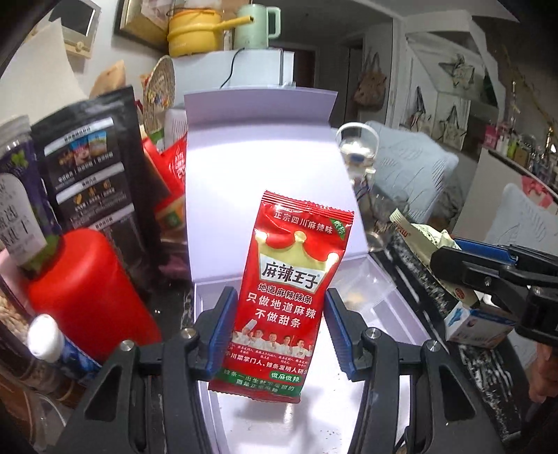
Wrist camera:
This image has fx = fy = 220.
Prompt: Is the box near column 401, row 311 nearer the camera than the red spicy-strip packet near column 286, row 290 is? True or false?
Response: False.

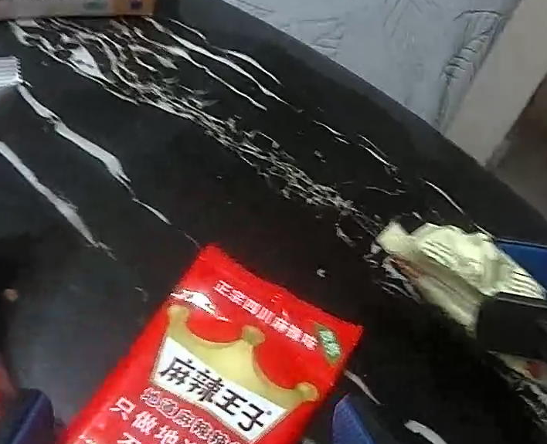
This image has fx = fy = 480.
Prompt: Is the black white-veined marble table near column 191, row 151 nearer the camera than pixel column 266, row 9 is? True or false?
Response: True.

